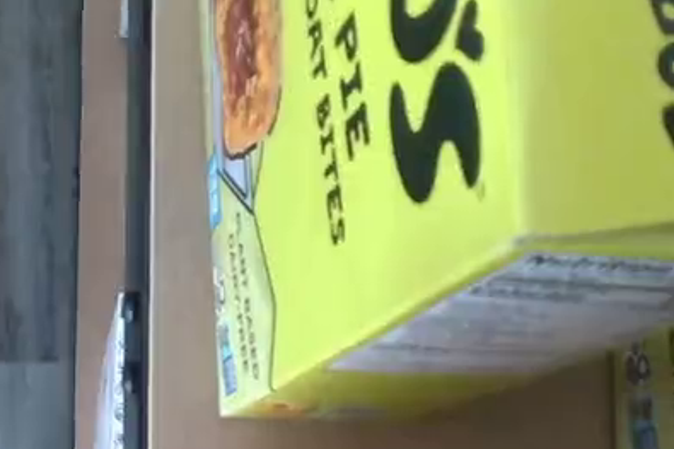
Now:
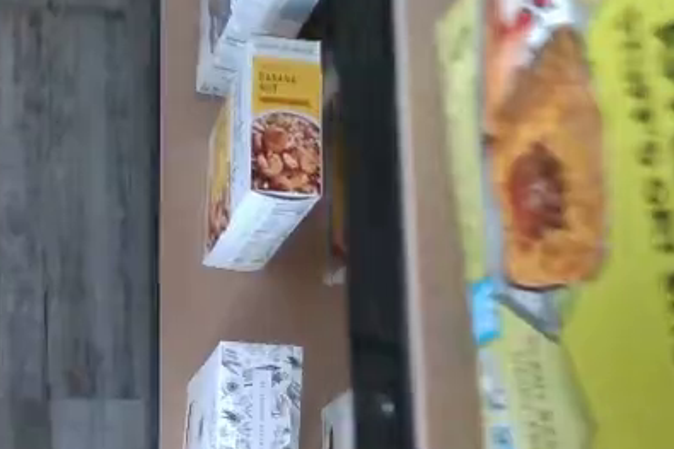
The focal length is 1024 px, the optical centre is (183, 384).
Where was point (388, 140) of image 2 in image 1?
[143, 10]
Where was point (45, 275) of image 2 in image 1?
out of view
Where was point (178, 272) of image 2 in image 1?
[97, 226]
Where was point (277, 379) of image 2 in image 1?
hidden
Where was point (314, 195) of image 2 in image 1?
hidden
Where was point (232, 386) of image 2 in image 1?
hidden
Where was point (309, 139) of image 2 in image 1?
hidden
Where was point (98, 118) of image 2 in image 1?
[22, 68]
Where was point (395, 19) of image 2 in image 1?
out of view
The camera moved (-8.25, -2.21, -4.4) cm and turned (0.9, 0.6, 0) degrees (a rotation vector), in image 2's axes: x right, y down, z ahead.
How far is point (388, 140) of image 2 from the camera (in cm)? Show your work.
In image 1: (143, 10)
Lens distortion: small
Corrected for the turn = (143, 10) rotated by (-0.9, -0.6, 0) degrees = (133, 28)
Disparity in x = 133 - 388 = -255 px
Pixels from centre = 133 - 183 = -50 px
Depth = (focal length * move right - pixels from centre * move ahead) / disparity = (1024 * (-8.25) - (-50) * (-4.4)) / (-255) = (-8448 - 220) / (-255) = -8668 / (-255) = 34.0 cm
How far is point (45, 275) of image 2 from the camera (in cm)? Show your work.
In image 1: out of view, so can't triangulate
Depth ≈ 103.6 cm
